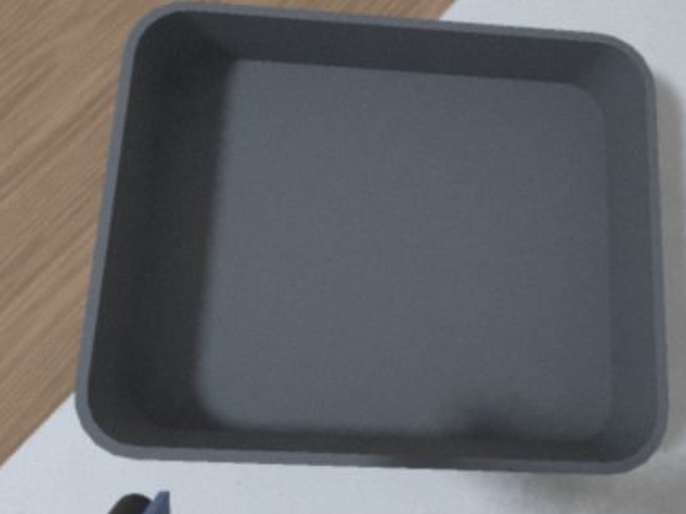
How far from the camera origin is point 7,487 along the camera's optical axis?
9.31 inches

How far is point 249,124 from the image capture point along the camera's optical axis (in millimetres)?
250

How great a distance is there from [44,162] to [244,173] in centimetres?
8.1

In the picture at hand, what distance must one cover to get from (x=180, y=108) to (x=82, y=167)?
0.150ft

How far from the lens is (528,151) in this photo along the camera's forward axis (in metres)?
0.25

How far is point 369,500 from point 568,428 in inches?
3.20

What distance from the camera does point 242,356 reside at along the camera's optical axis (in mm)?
237

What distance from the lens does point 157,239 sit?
9.61 inches

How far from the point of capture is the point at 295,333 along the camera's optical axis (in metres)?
0.24

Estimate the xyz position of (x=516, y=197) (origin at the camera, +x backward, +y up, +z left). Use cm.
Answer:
(-24.3, 2.5, -7.3)

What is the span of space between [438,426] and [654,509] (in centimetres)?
9.1

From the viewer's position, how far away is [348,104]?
0.820ft

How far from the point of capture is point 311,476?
23.4 centimetres

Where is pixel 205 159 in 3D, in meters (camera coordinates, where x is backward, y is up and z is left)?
(-0.248, 0.040, 0.055)
